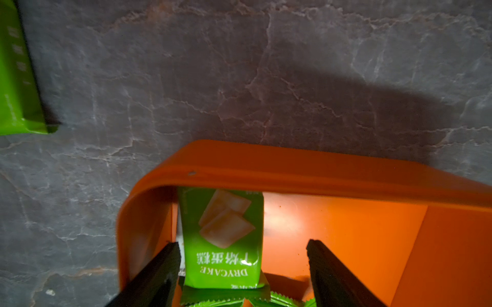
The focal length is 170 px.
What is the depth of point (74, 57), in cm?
10.1
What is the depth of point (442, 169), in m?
0.124
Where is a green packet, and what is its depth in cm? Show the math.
Pixel: (221, 214)
Edges: (183, 238), (262, 237)
Size in pixels = √((262 - 183)² + (238 - 237)²) = 79 px
Actual size ≈ 4.3 cm
Depth = focal length · actual size / size in pixels = 170 · 4.3 / 79 = 9.3 cm
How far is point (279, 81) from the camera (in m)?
0.107
